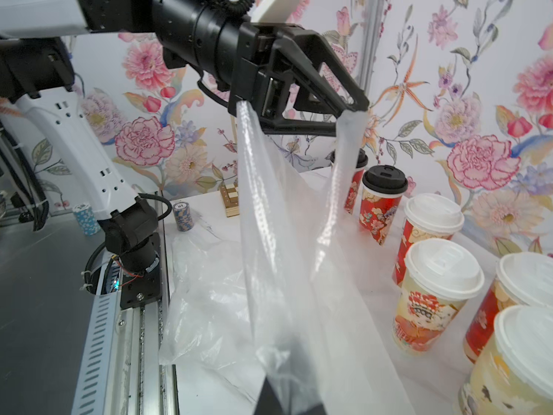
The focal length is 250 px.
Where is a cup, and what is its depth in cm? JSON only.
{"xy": [445, 275], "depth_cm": 29.3}
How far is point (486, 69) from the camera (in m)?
0.572
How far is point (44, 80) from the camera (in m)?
0.346
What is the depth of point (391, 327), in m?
0.436
